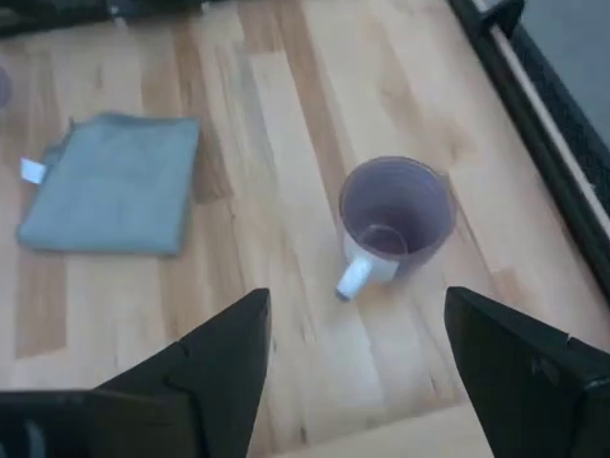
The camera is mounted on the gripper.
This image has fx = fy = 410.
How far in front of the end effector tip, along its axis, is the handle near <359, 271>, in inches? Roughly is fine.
Around 7 inches
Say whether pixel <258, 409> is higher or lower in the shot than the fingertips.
Lower
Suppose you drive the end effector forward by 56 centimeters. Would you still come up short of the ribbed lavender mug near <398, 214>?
No
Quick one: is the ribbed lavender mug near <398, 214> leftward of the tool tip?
No
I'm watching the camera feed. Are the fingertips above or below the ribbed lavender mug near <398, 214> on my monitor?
Below
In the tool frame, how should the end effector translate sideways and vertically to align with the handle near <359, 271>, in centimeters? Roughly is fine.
Right: 2 centimeters, down: 8 centimeters
